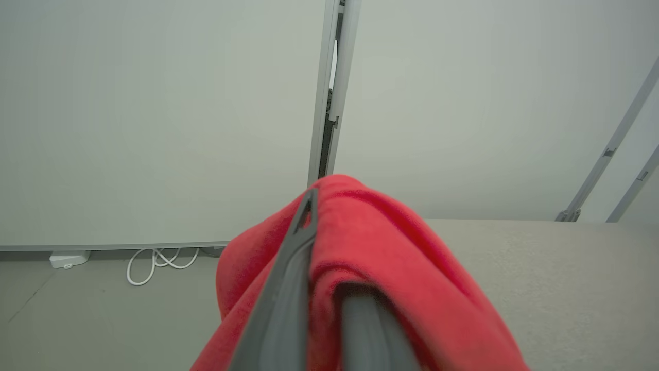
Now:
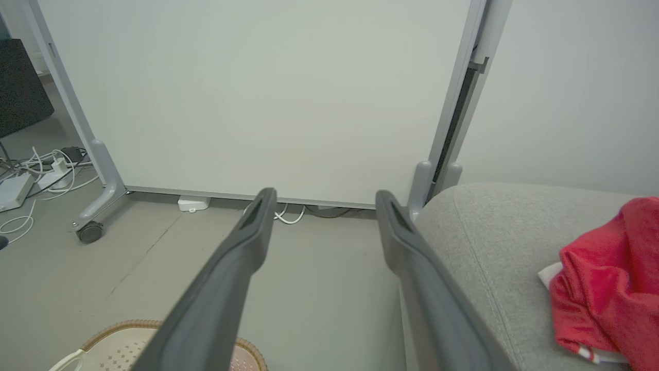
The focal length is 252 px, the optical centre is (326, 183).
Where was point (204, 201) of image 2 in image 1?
[82, 255]
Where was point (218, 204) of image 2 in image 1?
[99, 256]
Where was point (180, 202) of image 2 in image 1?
[52, 258]
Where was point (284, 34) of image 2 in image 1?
[154, 95]
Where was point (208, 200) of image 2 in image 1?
[87, 253]
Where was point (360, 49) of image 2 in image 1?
[229, 109]
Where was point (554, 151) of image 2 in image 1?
[402, 184]
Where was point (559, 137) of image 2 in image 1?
[403, 173]
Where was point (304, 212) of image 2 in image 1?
[197, 255]
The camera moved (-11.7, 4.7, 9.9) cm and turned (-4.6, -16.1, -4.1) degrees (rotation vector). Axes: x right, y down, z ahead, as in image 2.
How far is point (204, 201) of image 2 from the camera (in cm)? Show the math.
In image 1: (82, 255)
Lens distortion: too large to triangulate
Depth by eye ≈ 84.7 cm
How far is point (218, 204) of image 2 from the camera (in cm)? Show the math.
In image 1: (99, 256)
Lens distortion: too large to triangulate
Depth by eye ≈ 87.6 cm
